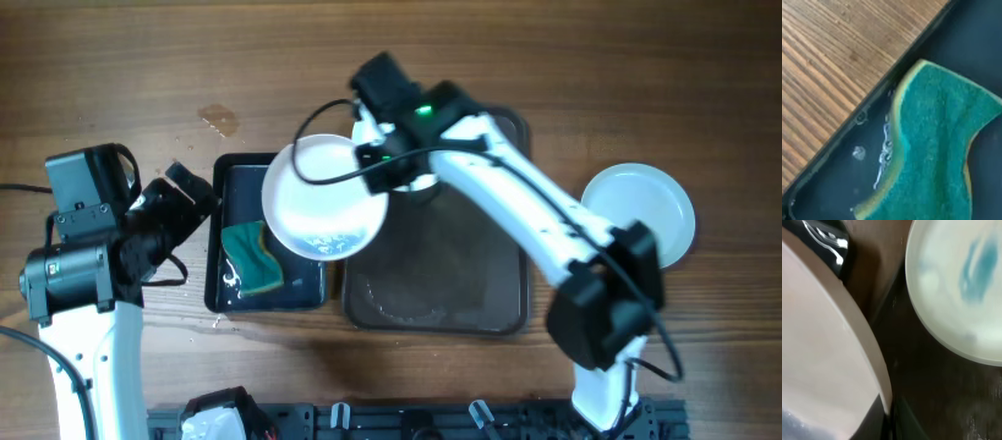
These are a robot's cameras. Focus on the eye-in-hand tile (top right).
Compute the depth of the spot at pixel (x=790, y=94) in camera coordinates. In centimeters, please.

In camera coordinates, the spot at pixel (x=790, y=94) has a depth of 30.5cm.

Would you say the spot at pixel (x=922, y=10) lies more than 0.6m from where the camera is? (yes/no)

No.

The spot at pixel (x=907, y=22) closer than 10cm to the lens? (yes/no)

No.

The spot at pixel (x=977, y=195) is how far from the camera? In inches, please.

The spot at pixel (x=977, y=195) has a depth from the camera of 12.8in.

